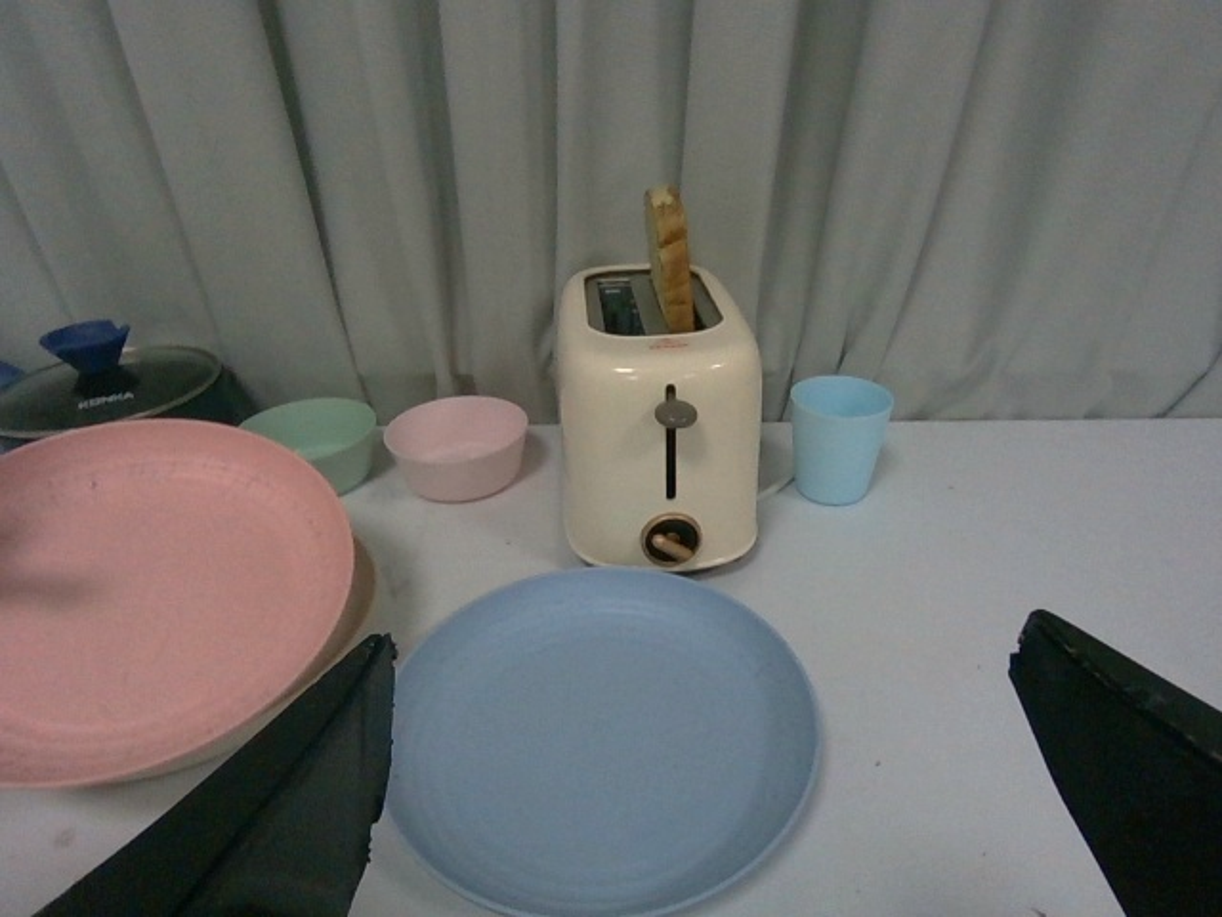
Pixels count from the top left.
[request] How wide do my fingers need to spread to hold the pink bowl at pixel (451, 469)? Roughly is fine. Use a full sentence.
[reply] The span of the pink bowl at pixel (451, 469) from edge to edge is 11 cm.
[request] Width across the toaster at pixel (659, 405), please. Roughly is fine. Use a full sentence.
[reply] The toaster at pixel (659, 405) has a width of 13 cm.
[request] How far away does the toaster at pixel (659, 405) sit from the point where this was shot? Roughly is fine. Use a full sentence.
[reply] From the look of it, the toaster at pixel (659, 405) is 45 cm from the camera.
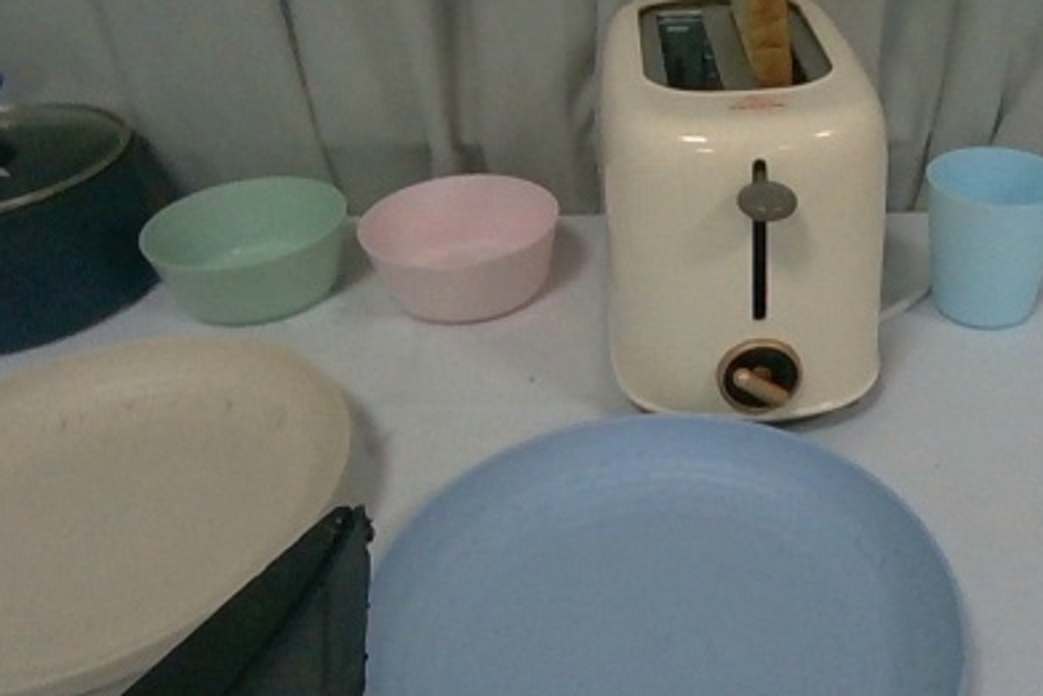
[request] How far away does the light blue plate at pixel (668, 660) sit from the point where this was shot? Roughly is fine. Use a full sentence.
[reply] From the look of it, the light blue plate at pixel (668, 660) is 40 cm from the camera.
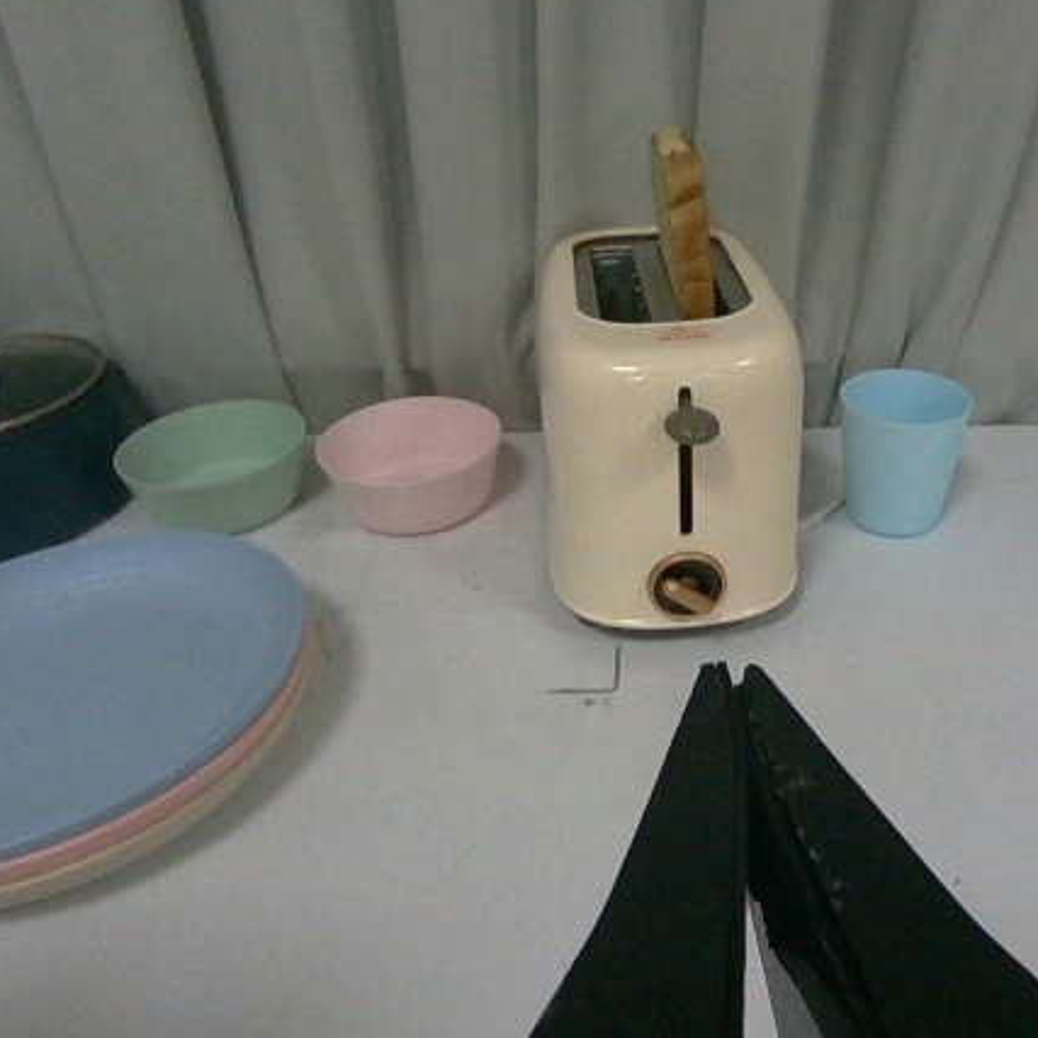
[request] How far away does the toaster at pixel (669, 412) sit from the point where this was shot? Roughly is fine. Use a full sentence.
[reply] From the look of it, the toaster at pixel (669, 412) is 44 cm from the camera.
